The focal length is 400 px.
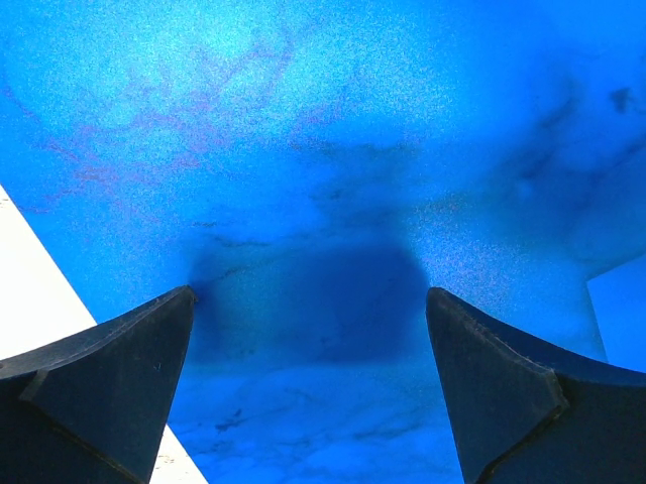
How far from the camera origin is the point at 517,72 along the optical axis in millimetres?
138

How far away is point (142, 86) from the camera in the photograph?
13.1 centimetres

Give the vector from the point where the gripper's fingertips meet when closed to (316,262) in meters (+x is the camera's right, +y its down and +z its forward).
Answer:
(0.003, -0.013, 0.003)

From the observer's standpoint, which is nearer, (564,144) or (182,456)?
(564,144)

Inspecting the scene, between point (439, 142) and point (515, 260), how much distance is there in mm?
57

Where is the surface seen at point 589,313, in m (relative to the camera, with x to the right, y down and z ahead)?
(0.112, 0.028, 0.166)

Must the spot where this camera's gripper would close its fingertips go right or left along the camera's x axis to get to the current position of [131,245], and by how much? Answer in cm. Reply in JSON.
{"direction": "left", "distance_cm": 6.5}

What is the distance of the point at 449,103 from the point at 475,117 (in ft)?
0.036

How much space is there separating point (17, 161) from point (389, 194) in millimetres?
131

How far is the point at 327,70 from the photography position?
5.27 inches

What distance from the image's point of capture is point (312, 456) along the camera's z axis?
178 mm

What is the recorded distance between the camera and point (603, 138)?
0.146 meters

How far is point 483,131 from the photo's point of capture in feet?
0.469

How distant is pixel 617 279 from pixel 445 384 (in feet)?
0.313

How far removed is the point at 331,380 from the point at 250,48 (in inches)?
5.14

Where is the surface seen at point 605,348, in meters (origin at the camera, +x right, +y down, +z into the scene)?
(0.123, 0.045, 0.172)

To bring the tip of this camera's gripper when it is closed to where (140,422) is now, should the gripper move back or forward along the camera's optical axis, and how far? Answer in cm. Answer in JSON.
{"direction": "back", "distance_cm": 4.3}

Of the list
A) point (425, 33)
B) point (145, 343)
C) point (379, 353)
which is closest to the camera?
point (145, 343)

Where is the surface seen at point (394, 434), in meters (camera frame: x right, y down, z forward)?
(0.031, 0.085, 0.177)

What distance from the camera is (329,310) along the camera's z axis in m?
0.158

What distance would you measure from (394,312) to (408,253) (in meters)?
0.025

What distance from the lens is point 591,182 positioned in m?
0.151

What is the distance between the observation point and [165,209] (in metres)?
0.143

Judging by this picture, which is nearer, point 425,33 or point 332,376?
point 425,33

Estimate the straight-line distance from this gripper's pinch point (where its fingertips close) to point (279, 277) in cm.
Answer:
1.4

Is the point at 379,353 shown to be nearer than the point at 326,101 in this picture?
No

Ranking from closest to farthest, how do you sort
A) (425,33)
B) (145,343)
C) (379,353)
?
(145,343), (425,33), (379,353)
